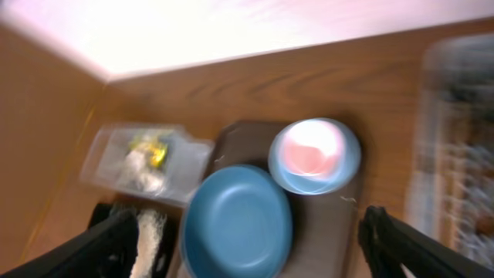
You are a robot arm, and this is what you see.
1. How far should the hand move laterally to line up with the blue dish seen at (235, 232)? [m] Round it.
Seen from the wrist camera, the blue dish seen at (235, 232) is offset from the fingertips by 0.02 meters to the left.
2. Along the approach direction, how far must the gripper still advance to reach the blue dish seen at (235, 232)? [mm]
Along where the gripper points, the separation between its tips and the blue dish seen at (235, 232) is 262 millimeters.
